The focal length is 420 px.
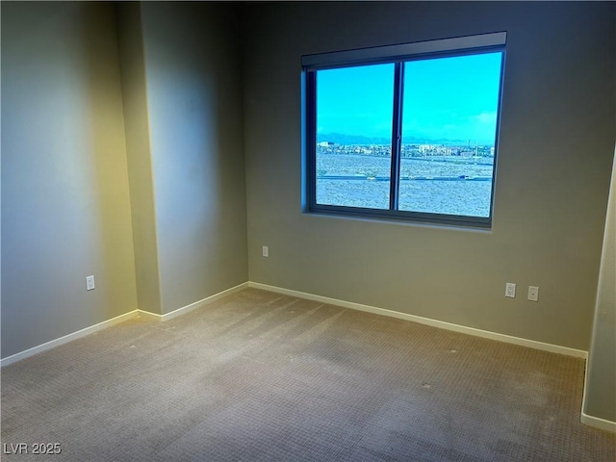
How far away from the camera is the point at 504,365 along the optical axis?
2.72 metres

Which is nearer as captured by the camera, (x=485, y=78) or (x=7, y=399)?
(x=7, y=399)

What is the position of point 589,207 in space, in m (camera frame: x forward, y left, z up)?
(2.65, -1.79, 0.15)

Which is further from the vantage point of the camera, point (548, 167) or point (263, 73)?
point (263, 73)

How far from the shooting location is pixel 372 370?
2.67 metres

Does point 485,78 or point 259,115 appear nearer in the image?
point 485,78

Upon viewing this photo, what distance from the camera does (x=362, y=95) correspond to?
137 inches

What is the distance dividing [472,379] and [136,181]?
2.78 meters

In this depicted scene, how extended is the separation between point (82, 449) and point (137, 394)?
0.45m

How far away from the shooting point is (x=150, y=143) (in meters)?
3.15

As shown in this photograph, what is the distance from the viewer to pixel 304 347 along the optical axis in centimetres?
295

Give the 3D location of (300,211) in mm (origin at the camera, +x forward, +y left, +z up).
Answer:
(3848, 66, 182)

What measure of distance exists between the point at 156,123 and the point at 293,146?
1.18m

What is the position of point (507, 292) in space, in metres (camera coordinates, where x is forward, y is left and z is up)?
(3.01, -1.44, -0.44)

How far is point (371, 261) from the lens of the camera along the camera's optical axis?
139 inches

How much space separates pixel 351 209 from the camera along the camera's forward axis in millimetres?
3703

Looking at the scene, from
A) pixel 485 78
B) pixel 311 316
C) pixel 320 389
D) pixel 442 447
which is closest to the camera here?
pixel 442 447

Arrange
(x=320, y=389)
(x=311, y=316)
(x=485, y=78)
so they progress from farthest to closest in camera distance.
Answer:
(x=311, y=316)
(x=485, y=78)
(x=320, y=389)

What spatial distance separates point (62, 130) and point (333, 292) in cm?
246

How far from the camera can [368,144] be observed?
11.6 feet

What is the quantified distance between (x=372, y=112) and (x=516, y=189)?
50.5 inches

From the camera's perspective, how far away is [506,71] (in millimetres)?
2799

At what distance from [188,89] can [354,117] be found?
1392mm
